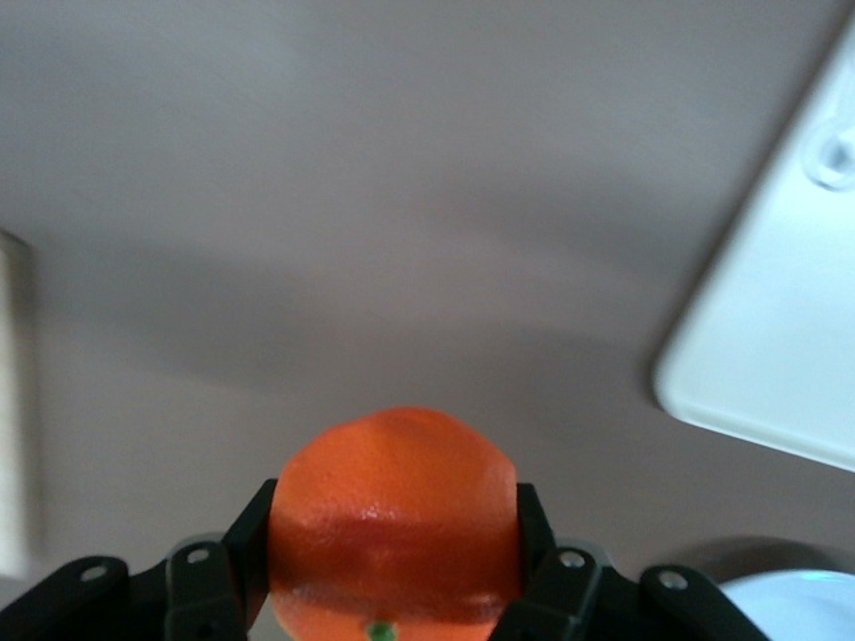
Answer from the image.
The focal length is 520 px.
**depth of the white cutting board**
316 millimetres

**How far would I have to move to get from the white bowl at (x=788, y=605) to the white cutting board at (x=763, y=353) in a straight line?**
219 millimetres

